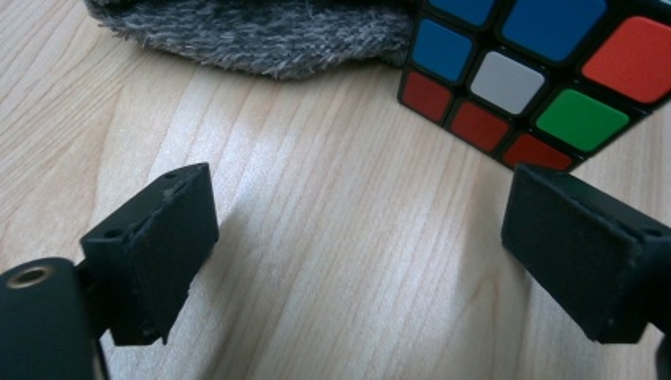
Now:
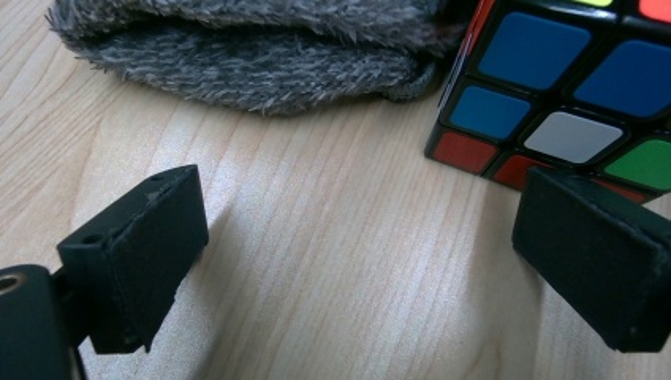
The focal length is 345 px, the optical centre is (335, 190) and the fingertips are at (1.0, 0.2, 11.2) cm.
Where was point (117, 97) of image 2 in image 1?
[138, 66]
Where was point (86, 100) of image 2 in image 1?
[108, 70]
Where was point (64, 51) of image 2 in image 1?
[86, 24]
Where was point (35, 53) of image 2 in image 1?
[58, 28]
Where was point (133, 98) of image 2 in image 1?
[153, 66]
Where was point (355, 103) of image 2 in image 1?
[361, 67]
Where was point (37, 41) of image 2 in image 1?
[60, 18]
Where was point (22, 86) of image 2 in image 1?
[48, 58]
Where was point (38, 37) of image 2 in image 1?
[61, 14]
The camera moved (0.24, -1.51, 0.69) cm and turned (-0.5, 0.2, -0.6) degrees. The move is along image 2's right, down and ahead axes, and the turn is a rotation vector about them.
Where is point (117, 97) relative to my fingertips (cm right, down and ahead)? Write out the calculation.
Same point in image 1: (138, 66)
Lens distortion: small
Without the rotation = (138, 66) rotated by (0.5, -0.2, 0.6) degrees = (137, 60)
Shift in y = 60 − 97 = -37 px
Pixels from centre = 60 − 190 = -130 px
Depth = (focal length × move down − pixels from centre × move ahead) ÷ shift = (345 × (-1.51) − (-130) × 0.69) ÷ (-37) = (-520.95 − (-89.7)) ÷ (-37) = -431.25 ÷ (-37) = 11.7 cm
Right of the camera = (x − centre x) × depth ÷ focal length = (117 − 335) × 11.7 ÷ 345 = -7.4 cm
Down from the camera = (y − centre y) × depth ÷ focal length = (97 − 190) × 11.7 ÷ 345 = -3.2 cm
Offset = (right, down, depth) − fingertips = (-7.4, -3.2, 11.7) − (1.0, 0.2, 11.2) = (-8.4, -3.4, 0.5) cm
Is that point where the fingertips would close? no
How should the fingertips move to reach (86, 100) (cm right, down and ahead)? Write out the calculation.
Same point in image 1: (108, 70)
Lens distortion: small
Without the rotation = (108, 70) rotated by (0.5, -0.2, 0.6) degrees = (107, 64)
Shift in y = 64 − 100 = -36 px
Pixels from centre = 64 − 190 = -126 px
Depth = (focal length × move down − pixels from centre × move ahead) ÷ shift = (345 × (-1.51) − (-126) × 0.69) ÷ (-36) = (-520.95 − (-86.94)) ÷ (-36) = -434.01 ÷ (-36) = 12.1 cm
Right of the camera ≈ -8.9 cm
Down from the camera ≈ -3.2 cm
Offset = (right, down, depth) − fingertips = (-8.9, -3.2, 12.1) − (1.0, 0.2, 11.2) = (-9.9, -3.4, 0.9) cm
Is that point where the fingertips would close? no
